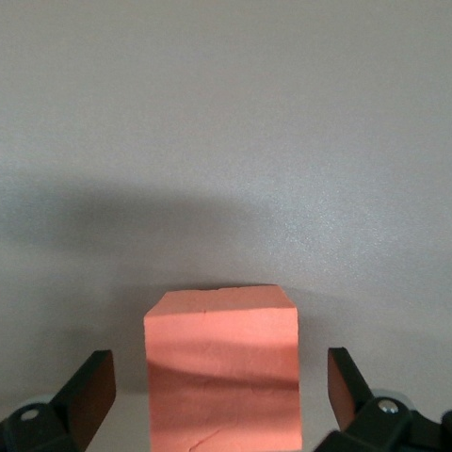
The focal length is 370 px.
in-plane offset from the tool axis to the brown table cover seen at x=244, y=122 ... Right 1.0 cm; up 11.1 cm
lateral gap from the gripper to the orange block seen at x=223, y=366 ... Right 0.2 cm
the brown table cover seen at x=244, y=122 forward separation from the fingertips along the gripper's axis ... 4.5 cm
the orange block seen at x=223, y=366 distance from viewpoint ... 13.5 cm
